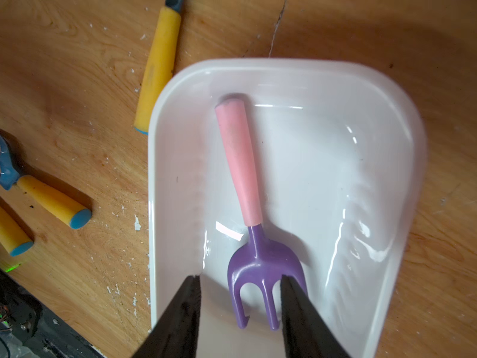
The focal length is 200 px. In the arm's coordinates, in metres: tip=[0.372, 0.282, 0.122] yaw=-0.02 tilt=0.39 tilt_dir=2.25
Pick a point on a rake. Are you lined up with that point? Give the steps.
Rake: pixel (241, 173)
Going straight down, the gripper lands at: (273, 214)
Gap right in the picture ≈ -0.026 m
Gap up in the picture ≈ 0.038 m
Picture right, in the arm's axes = (cos(yaw), sin(yaw)) = (cos(-0.02), sin(-0.02)) = (1.000, -0.020)
Picture up, in the arm's axes = (-sin(yaw), cos(yaw)) = (0.020, 1.000)
Move = gap right * picture right + gap up * picture up = -0.026 * (1.000, -0.020) + 0.038 * (0.020, 1.000) = (-0.025, 0.039) m
Goal = tip + move = (0.372, 0.282) + (-0.025, 0.039) = (0.347, 0.321) m
Distance to move = sqrt((-0.025)^2 + 0.039^2) = 0.046 m
Lined up (within 0.02 m)? 0.046 >= 0.02, so no
